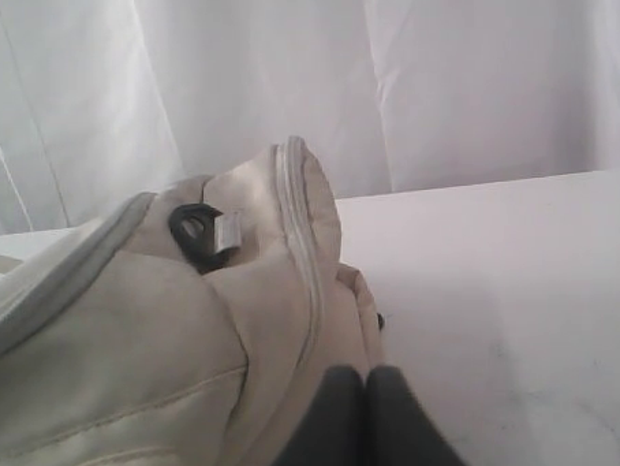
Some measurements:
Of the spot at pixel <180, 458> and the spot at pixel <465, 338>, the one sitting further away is the spot at pixel <465, 338>.
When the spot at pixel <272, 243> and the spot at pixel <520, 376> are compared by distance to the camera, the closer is the spot at pixel <272, 243>.
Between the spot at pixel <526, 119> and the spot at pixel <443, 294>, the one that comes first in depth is the spot at pixel <443, 294>.
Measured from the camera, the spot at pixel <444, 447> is 9 cm away.
